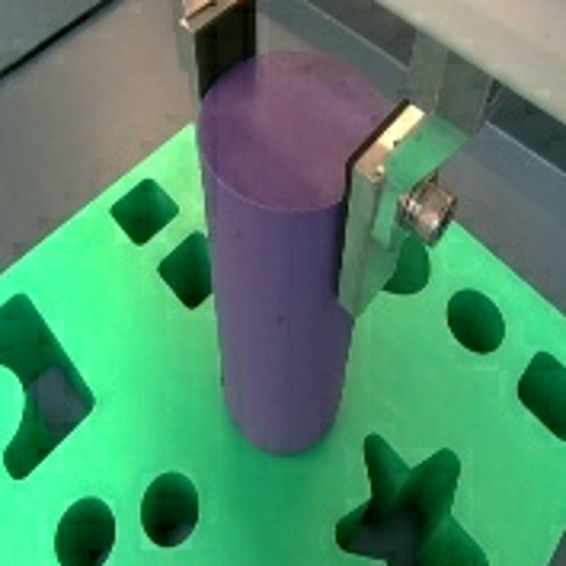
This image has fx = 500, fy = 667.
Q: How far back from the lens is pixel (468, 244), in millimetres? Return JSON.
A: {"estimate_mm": 255}
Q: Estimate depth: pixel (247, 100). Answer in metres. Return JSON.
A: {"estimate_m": 0.138}
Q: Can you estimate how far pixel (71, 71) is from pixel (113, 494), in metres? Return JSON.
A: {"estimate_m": 0.280}
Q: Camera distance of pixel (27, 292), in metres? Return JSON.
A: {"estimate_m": 0.225}
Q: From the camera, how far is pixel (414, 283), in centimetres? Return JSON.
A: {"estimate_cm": 26.7}
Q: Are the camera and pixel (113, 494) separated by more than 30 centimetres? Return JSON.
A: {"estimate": false}
